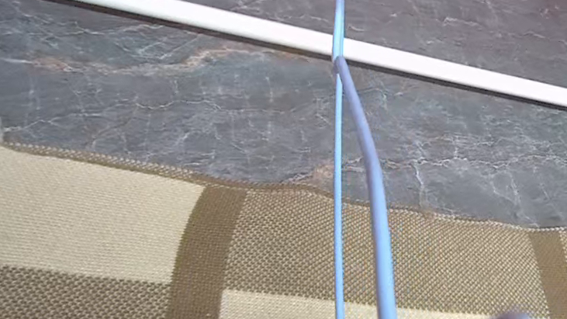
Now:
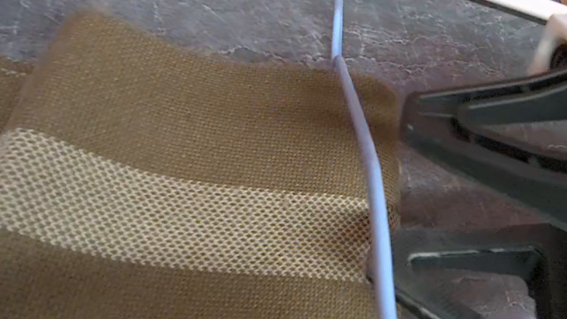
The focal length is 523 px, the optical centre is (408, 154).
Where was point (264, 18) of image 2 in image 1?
[379, 134]
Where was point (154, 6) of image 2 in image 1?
[301, 131]
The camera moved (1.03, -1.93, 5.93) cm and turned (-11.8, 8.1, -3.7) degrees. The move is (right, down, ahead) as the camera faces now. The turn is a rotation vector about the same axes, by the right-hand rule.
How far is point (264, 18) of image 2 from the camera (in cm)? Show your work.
Match in image 1: (379, 134)
Lens distortion: small, but non-square pixels can throw off triangulation
Depth by eye: about 27.4 cm
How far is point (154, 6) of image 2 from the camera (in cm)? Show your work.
Match in image 1: (301, 131)
Lens distortion: small, but non-square pixels can throw off triangulation
Depth by eye: about 24.7 cm
